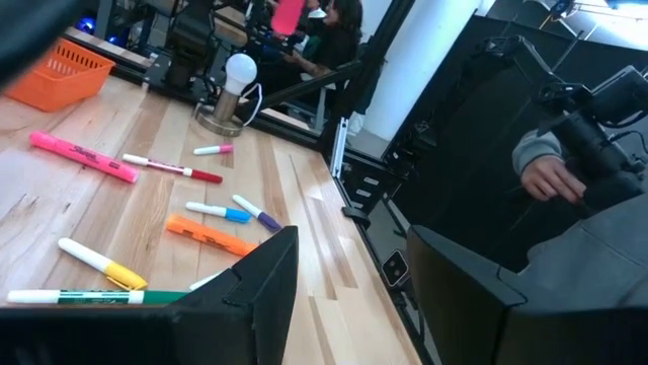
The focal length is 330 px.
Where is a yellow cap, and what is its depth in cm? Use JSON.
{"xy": [123, 277], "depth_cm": 29.5}
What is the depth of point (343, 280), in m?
0.46
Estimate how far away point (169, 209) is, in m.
0.41
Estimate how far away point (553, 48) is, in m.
2.11
